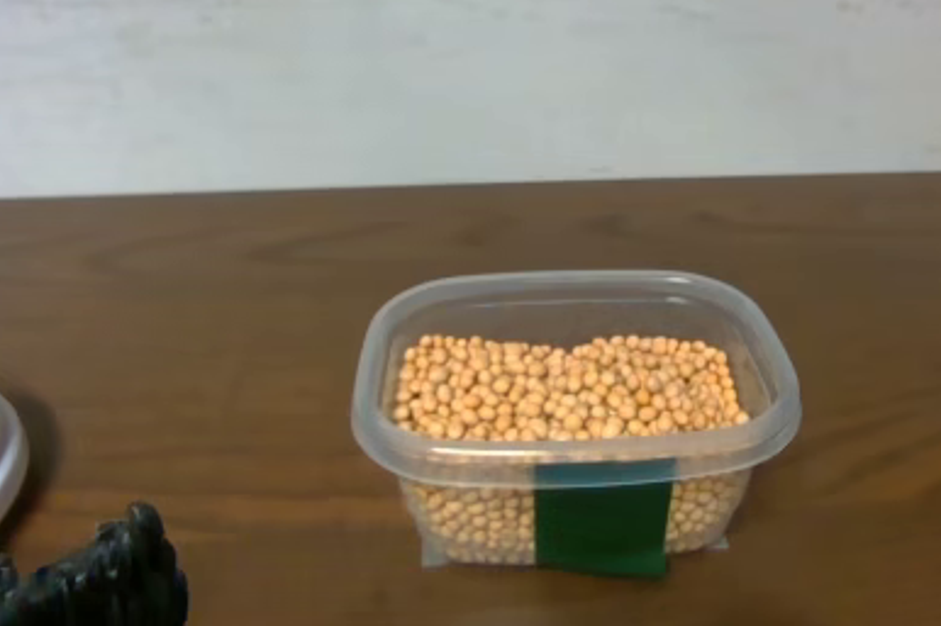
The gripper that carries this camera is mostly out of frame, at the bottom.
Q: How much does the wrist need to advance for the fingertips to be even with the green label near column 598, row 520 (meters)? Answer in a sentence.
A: Measured along the approach axis, the fingertips are short of the green label near column 598, row 520 by 0.148 meters.
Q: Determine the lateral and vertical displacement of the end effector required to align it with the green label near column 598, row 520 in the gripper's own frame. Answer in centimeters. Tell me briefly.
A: Shift 1.4 centimeters to the right and 11.1 centimeters down.
